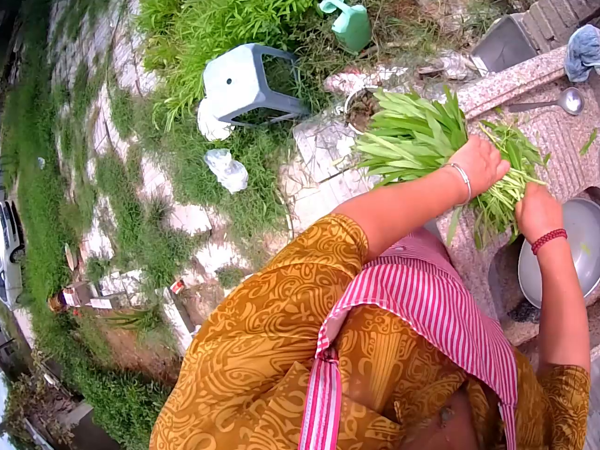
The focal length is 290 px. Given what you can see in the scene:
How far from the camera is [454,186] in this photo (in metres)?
0.350

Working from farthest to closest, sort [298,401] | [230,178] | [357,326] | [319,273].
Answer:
[230,178] → [319,273] → [357,326] → [298,401]

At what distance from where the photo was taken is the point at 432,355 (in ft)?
0.627

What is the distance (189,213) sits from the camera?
69.46 inches

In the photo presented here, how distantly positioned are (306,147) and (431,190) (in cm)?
102.9

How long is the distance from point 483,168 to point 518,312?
0.514m

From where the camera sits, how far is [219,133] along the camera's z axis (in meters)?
1.395

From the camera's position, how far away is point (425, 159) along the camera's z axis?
15.90 inches

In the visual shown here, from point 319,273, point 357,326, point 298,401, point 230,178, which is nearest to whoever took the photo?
point 298,401

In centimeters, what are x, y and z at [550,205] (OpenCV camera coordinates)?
(39.0, -2.6, 32.0)

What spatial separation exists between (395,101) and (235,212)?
1.277 metres

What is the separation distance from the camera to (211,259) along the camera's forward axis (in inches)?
70.58

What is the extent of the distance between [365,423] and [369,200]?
232mm

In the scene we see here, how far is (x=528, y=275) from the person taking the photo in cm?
51.3

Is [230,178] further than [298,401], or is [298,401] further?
[230,178]

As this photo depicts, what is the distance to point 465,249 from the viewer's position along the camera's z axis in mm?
459

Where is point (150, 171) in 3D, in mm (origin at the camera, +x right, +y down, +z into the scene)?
(-1096, -369, 1846)

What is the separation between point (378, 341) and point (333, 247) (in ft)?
0.319

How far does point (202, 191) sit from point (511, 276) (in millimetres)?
1559

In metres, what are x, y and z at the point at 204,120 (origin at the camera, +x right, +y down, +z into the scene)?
(-0.531, -0.552, 1.414)

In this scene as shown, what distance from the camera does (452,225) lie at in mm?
459

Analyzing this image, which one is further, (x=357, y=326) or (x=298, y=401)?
(x=357, y=326)
